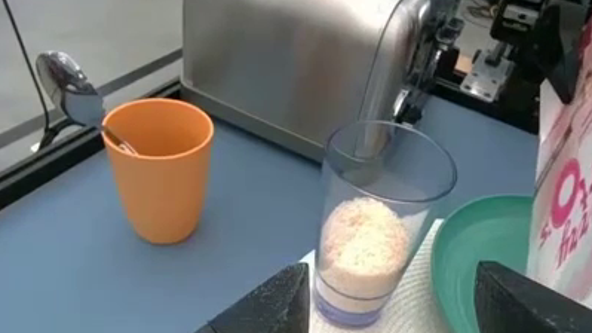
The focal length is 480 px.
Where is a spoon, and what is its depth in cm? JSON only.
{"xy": [66, 78], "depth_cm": 31.2}
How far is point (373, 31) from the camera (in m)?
0.424
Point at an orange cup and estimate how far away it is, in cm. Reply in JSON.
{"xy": [158, 168], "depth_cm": 34.5}
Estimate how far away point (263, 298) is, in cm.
8.3
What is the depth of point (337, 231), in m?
0.320
